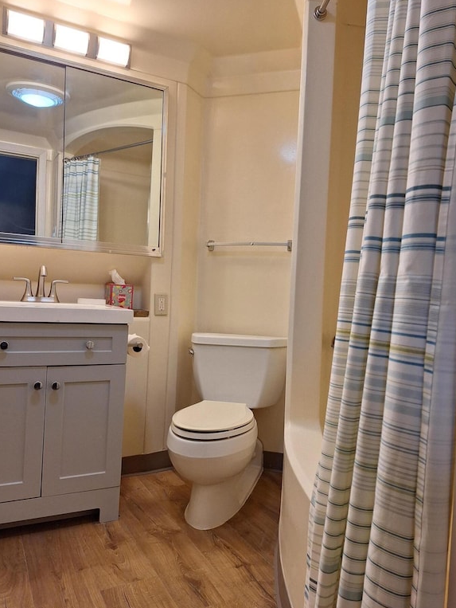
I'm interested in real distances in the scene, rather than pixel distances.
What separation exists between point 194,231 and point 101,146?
662mm

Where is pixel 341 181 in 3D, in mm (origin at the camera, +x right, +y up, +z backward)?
(443, 481, -1777)

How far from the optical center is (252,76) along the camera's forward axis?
250 centimetres

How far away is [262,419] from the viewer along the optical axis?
2.54 metres

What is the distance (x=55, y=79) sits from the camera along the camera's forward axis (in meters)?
2.20

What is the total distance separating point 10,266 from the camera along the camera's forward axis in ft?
7.36

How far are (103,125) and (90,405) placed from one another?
55.5 inches

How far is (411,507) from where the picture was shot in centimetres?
63

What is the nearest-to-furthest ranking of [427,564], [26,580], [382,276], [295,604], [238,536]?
[427,564] → [382,276] → [295,604] → [26,580] → [238,536]

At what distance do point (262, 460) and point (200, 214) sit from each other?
1.40 metres

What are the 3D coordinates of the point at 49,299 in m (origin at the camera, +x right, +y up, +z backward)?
(-0.86, 0.02, -2.20)

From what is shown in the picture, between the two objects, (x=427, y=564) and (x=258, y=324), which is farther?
(x=258, y=324)

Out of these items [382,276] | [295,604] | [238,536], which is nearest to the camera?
[382,276]

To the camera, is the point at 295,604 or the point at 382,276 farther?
the point at 295,604

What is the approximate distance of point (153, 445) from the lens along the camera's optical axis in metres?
2.45

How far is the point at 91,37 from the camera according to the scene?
2248 millimetres

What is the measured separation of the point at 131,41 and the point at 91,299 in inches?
52.7

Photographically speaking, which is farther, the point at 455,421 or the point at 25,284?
the point at 25,284

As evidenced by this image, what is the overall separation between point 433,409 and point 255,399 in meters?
1.67

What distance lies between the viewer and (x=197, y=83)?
2.54 metres

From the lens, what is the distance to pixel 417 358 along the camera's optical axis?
64 cm

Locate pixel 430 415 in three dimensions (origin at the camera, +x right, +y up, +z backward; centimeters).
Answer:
(27, -15, -62)

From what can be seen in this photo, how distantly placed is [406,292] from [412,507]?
30 cm
